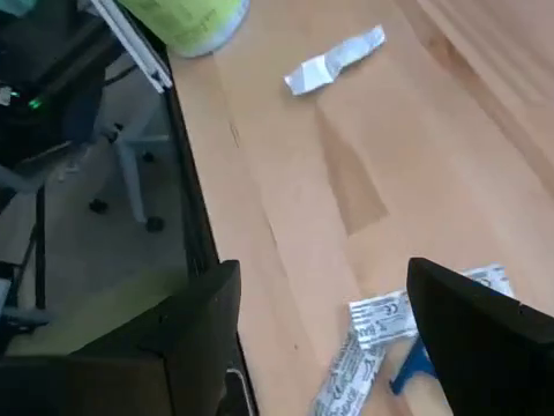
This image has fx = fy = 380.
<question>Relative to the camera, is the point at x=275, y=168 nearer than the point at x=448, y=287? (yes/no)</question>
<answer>No.</answer>
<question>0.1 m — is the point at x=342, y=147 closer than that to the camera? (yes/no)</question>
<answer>No.</answer>
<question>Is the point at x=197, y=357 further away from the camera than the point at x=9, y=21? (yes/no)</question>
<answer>No.</answer>
